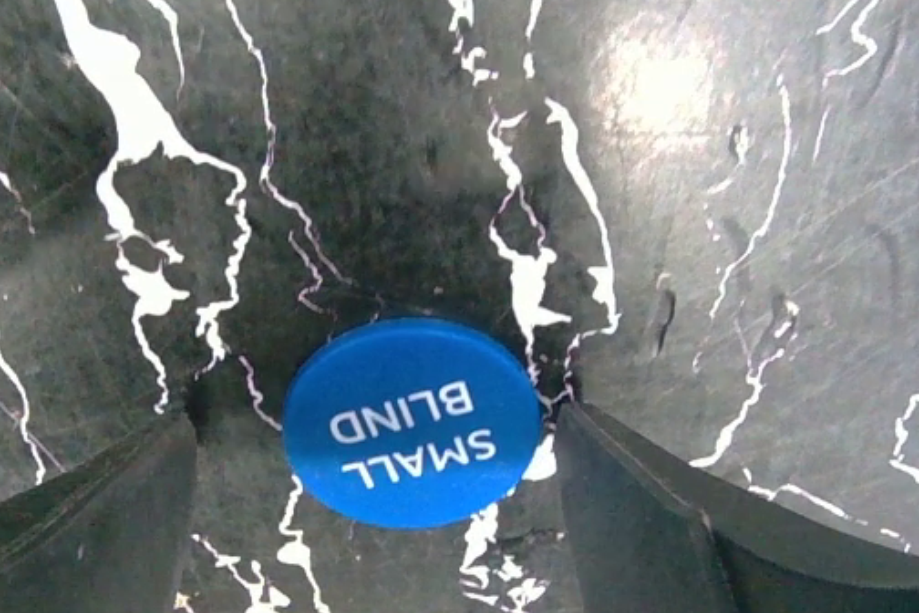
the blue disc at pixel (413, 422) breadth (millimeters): 47
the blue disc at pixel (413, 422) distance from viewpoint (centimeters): 14.4
